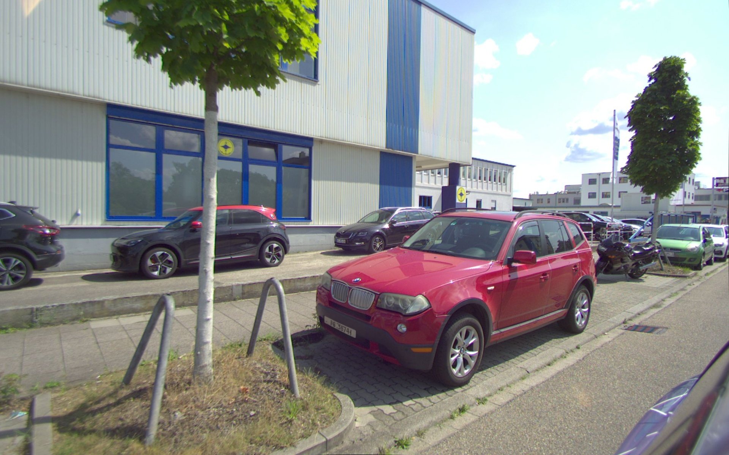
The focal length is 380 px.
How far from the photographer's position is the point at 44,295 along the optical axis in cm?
633

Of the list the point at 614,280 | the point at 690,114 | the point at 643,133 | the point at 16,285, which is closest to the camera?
the point at 16,285

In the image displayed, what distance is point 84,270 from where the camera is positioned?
9098 millimetres

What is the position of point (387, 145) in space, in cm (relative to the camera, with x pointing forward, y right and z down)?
(1536, 115, -307)

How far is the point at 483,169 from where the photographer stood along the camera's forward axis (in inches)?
1733

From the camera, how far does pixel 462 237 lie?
5616mm

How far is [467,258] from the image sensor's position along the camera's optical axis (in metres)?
4.03

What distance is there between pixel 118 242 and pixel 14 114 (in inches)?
150

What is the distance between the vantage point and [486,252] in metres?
4.21

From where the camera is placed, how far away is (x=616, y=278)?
9934mm

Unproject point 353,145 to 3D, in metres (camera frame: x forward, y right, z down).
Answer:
(14.74, -0.24, -2.94)

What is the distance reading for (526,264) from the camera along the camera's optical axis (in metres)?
4.26

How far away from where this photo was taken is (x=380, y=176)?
1572 cm

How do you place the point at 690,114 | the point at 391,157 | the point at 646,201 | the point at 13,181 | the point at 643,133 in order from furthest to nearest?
1. the point at 646,201
2. the point at 391,157
3. the point at 643,133
4. the point at 690,114
5. the point at 13,181

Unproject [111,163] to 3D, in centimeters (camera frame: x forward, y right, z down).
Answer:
(979, -645, -148)

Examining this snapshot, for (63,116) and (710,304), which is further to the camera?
(63,116)

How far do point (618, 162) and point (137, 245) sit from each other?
930 inches

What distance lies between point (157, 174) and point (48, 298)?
16.6 ft

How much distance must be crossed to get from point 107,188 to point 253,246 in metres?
4.05

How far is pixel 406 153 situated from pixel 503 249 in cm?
1304

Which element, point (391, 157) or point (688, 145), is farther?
point (391, 157)

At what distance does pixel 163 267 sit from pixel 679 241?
51.8 ft

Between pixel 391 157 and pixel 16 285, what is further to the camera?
pixel 391 157
